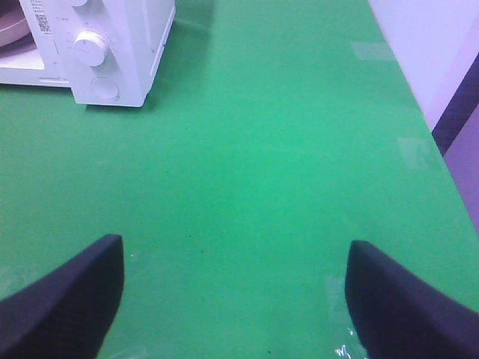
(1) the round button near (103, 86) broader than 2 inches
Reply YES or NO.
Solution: NO
